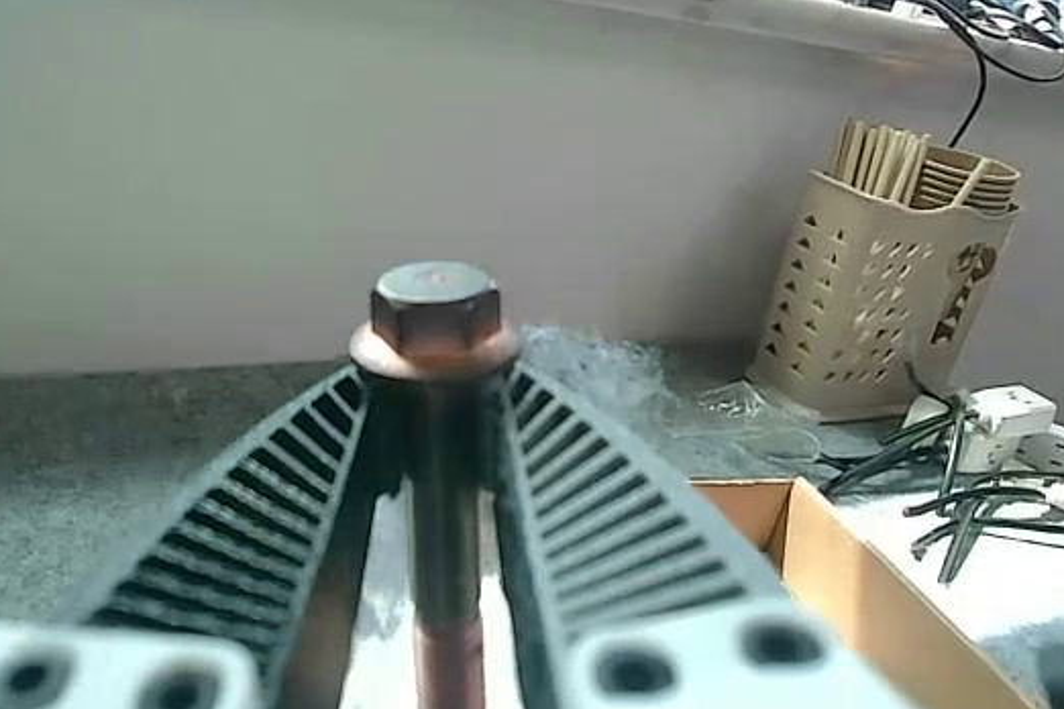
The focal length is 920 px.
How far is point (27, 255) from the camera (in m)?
0.46
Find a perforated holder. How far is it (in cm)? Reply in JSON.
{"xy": [883, 278], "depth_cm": 59.7}
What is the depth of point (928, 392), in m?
0.65
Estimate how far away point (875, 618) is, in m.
0.39
